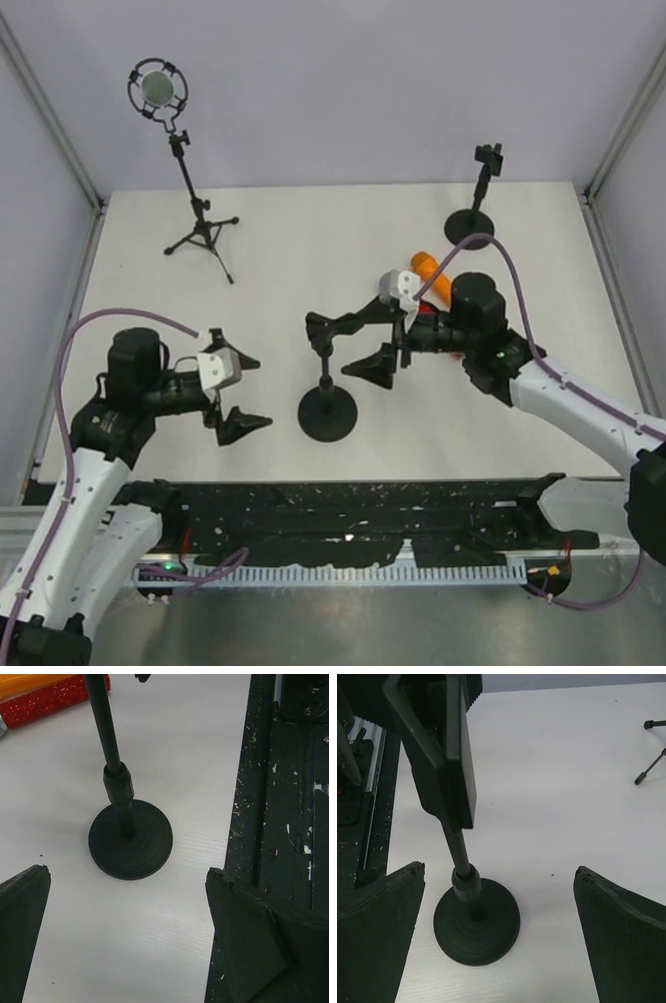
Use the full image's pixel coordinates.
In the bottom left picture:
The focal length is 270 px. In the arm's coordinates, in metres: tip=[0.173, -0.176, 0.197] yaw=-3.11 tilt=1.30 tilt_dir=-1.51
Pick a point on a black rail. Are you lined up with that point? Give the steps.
Black rail: at (297, 811)
Where the gripper would land if lowered straight down: (145, 918)
Offset right in the image ≈ 0.203 m
Offset up in the image ≈ 0.131 m
Image right, in the arm's axes = (cos(yaw), sin(yaw)) = (cos(-3.11), sin(-3.11)) = (-1.000, -0.032)
Image up, in the arm's axes = (-sin(yaw), cos(yaw)) = (0.032, -1.000)
Move = offset right · image right + offset up · image up = 0.203 · (-1.000, -0.032) + 0.131 · (0.032, -1.000) = (-0.199, -0.137) m
New position = tip + move = (0.173, -0.176) + (-0.199, -0.137) = (-0.026, -0.313) m
Distance to move = √((-0.199)² + (-0.137)²) = 0.242 m
Lined up (within 0.02 m)? 0.242 ≥ 0.02, so no
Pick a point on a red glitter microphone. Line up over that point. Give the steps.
Red glitter microphone: at (50, 701)
Where the gripper would land if lowered straight down: (145, 918)
Offset right in the image ≈ -0.141 m
Offset up in the image ≈ 0.333 m
Image right, in the arm's axes = (cos(yaw), sin(yaw)) = (cos(-3.11), sin(-3.11)) = (-1.000, -0.032)
Image up, in the arm's axes = (-sin(yaw), cos(yaw)) = (0.032, -1.000)
Move = offset right · image right + offset up · image up = -0.141 · (-1.000, -0.032) + 0.333 · (0.032, -1.000) = (0.152, -0.328) m
New position = tip + move = (0.173, -0.176) + (0.152, -0.328) = (0.325, -0.504) m
Distance to move = √(0.152² + (-0.328)²) = 0.362 m
Lined up to begin with (within 0.02 m)? 0.362 ≥ 0.02, so no
